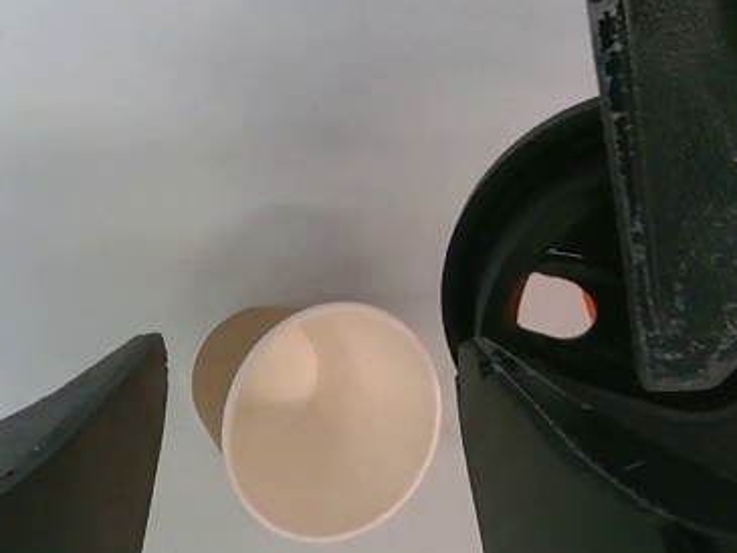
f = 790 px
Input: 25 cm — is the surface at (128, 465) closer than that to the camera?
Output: Yep
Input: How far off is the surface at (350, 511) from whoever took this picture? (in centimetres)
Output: Somewhere near 29.9 cm.
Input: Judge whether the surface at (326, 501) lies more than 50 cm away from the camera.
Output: Nope
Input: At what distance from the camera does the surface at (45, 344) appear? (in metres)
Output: It's about 0.316 m away.
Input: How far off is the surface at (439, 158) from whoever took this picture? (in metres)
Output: Around 0.397 m.
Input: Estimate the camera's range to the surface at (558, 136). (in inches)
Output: 6.6 in from the camera.
